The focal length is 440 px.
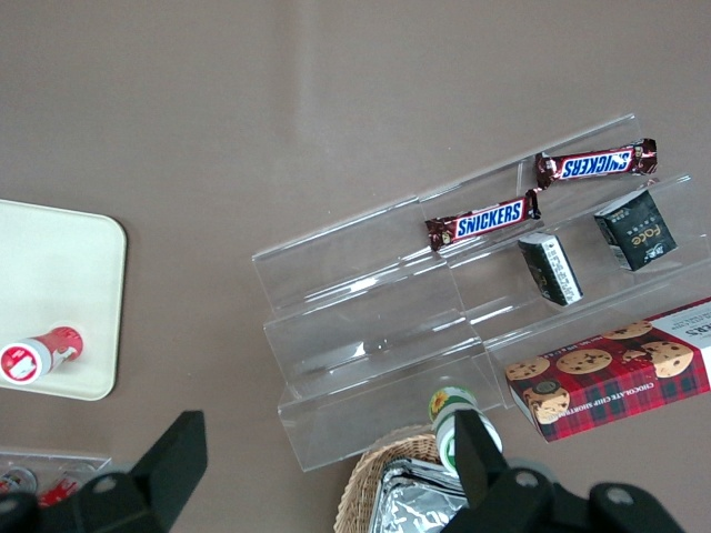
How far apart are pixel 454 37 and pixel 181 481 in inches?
22.55

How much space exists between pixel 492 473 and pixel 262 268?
508 millimetres

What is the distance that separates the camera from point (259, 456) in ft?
2.042

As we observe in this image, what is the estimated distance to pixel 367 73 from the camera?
557mm

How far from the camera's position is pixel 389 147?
568mm

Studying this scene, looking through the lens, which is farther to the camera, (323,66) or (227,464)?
(227,464)

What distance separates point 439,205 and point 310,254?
180mm

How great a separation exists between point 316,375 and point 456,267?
0.235 meters

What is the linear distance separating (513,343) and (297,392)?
0.888 feet

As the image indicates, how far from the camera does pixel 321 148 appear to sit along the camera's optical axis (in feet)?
1.866

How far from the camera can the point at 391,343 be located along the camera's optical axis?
0.584 meters

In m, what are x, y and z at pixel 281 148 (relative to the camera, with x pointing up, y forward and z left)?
(0.149, 0.569, 0.104)

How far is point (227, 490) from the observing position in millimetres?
627

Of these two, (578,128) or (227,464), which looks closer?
(578,128)

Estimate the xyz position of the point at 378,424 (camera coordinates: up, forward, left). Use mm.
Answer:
(-189, 516, -19)

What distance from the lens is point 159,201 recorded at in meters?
0.579

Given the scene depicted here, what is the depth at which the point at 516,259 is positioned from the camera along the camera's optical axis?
581 mm

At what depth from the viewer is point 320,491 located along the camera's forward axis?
62.6cm

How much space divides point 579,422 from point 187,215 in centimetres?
50.3

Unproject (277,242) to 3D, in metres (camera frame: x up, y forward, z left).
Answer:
(0.027, 0.583, 0.112)

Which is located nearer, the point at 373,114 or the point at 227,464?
the point at 373,114
